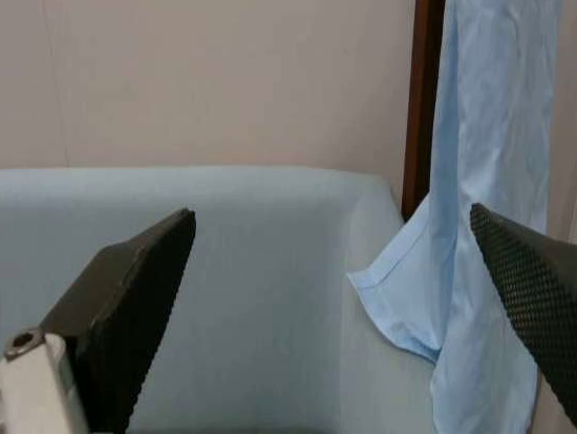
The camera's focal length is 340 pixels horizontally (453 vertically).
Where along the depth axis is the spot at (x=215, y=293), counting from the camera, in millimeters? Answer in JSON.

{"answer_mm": 635}

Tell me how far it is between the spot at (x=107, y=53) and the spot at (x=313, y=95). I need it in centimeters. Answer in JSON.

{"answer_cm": 40.1}

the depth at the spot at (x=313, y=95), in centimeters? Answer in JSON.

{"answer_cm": 67.9}

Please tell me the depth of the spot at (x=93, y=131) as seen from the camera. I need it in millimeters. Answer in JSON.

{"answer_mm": 701}

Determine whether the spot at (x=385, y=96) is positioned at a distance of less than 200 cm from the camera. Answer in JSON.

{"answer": true}

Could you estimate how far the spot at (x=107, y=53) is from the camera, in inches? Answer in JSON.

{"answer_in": 26.3}

